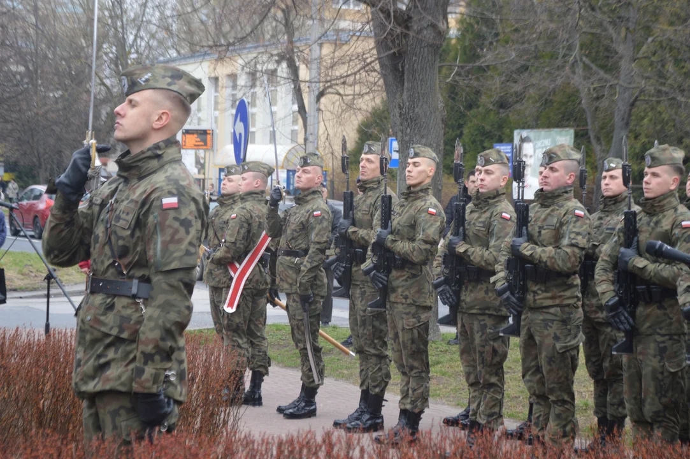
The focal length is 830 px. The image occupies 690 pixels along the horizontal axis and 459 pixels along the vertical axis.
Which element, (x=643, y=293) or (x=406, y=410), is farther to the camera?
(x=406, y=410)

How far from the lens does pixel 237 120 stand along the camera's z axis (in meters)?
9.39

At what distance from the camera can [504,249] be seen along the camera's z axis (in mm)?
6426

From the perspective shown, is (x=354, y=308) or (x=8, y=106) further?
(x=8, y=106)

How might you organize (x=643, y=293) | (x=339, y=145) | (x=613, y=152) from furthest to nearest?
(x=339, y=145), (x=613, y=152), (x=643, y=293)

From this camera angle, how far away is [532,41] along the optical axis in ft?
66.4

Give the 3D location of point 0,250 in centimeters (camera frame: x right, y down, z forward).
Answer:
(-777, 48, 1883)

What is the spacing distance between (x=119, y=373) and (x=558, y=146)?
4.08 meters

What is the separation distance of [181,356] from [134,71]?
135 cm

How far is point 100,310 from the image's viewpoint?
3.70 metres

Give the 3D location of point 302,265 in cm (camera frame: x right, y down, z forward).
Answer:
(-39, 33, 768)

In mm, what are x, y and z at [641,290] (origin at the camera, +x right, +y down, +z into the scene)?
(2065, 424, 5812)

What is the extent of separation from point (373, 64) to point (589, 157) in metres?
16.2

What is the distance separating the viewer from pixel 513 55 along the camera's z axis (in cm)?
1494

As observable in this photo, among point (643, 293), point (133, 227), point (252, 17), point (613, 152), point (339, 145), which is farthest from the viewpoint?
point (339, 145)

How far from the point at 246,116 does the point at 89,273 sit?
18.2 feet

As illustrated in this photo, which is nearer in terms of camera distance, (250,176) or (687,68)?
(250,176)

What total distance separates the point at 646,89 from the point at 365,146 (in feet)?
44.2

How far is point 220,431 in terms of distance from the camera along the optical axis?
5277 millimetres

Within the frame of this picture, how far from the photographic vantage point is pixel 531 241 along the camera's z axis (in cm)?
643

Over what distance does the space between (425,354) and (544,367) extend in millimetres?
1112

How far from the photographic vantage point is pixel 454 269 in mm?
7043

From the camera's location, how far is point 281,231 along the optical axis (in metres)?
8.20
